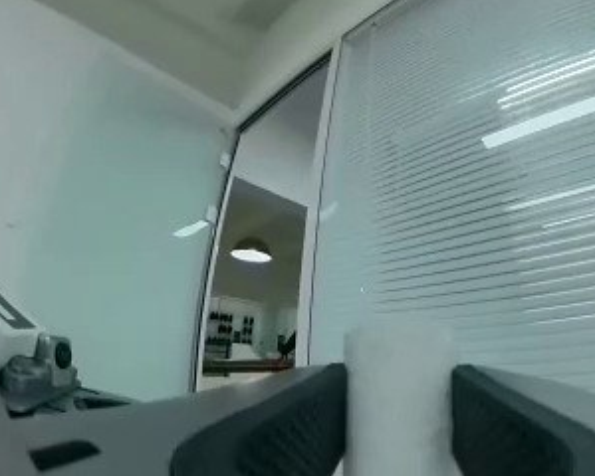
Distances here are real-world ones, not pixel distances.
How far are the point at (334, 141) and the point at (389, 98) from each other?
Close to 23.4 centimeters.
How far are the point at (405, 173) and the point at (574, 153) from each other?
Close to 37.9 centimeters.
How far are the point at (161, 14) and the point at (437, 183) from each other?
Close to 244.4 centimeters.
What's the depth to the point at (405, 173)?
The depth is 66.6 centimeters.
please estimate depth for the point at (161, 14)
Roughly 194.2 centimeters from the viewpoint.
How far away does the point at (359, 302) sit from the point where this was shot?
The point at (359, 302) sits about 67.6 centimeters away.
